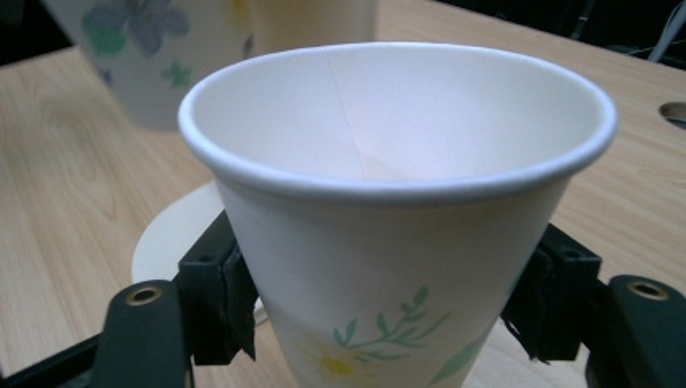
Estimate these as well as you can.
* **the surface at (29, 233) depth from viewpoint:** 22.5 centimeters
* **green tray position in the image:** Not visible
* **paper cup (x, y):** (397, 219)
